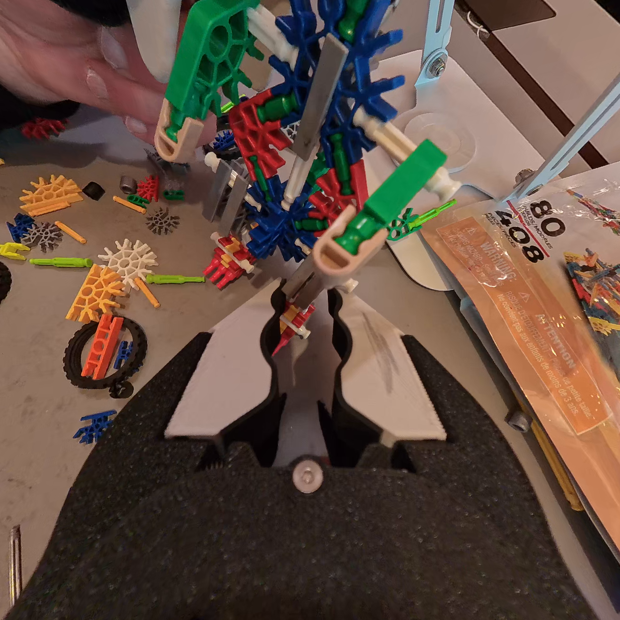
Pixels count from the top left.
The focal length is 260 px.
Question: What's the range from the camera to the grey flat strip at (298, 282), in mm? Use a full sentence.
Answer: Measured from the camera, the grey flat strip at (298, 282) is 116 mm away.

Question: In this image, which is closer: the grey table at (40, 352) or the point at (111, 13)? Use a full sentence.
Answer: Comparing the grey table at (40, 352) and the point at (111, 13), the smaller distance from the camera belongs to the point at (111, 13).

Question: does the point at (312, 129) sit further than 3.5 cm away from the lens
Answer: yes

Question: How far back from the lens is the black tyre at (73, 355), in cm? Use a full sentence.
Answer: The estimated depth of the black tyre at (73, 355) from the camera is 15.7 cm.

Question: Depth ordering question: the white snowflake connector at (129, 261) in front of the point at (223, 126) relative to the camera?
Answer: yes

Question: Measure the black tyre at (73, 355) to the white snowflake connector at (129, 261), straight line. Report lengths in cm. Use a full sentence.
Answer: The estimated distance from the white snowflake connector at (129, 261) to the black tyre at (73, 355) is 6.7 cm.

